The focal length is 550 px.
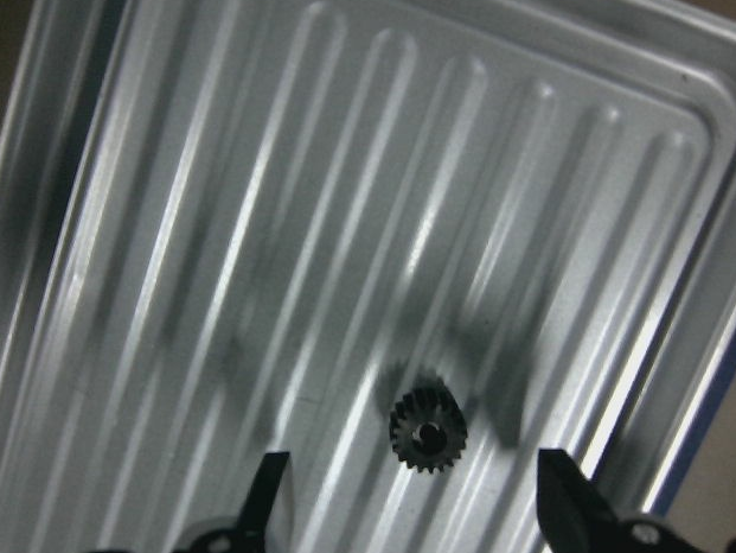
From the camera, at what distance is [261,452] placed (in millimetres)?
168

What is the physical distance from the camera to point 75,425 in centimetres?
17.0

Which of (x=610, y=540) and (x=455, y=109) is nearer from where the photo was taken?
(x=610, y=540)

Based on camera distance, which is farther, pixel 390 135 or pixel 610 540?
pixel 390 135

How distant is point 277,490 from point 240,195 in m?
0.080

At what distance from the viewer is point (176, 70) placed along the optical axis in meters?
0.154

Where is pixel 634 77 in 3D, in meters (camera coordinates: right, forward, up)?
(0.073, 0.149, 0.054)

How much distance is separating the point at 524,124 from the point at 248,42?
0.080 m

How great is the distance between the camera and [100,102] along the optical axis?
0.155 m

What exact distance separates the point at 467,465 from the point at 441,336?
0.133ft

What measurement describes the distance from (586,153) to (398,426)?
9.2 centimetres

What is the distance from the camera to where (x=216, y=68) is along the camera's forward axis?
15.4 cm

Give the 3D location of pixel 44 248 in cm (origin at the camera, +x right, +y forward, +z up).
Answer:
(-9.4, 16.1, 0.8)

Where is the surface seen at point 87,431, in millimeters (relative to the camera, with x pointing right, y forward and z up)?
(-86, 170, -48)

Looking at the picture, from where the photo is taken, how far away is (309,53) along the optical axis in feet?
0.499

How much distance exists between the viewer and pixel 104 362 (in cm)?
16.6

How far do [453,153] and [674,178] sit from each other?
62 mm

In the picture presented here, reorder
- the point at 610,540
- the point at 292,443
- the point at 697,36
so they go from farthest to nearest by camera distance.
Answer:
the point at 292,443 → the point at 697,36 → the point at 610,540

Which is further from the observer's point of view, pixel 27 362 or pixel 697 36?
pixel 27 362

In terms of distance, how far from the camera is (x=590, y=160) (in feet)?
0.501

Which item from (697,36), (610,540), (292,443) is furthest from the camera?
(292,443)

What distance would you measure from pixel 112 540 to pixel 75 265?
0.288ft

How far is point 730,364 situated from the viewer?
155 millimetres
